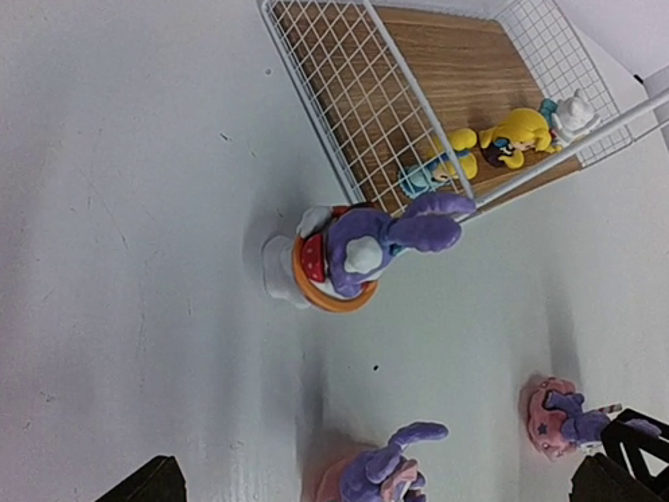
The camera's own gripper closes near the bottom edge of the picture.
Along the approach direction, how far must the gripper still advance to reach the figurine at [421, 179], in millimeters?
214 mm
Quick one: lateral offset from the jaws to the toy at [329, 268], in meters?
0.02 m to the left
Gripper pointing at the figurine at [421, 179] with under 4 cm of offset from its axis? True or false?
True
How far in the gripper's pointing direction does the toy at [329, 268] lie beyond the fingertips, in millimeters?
111 mm
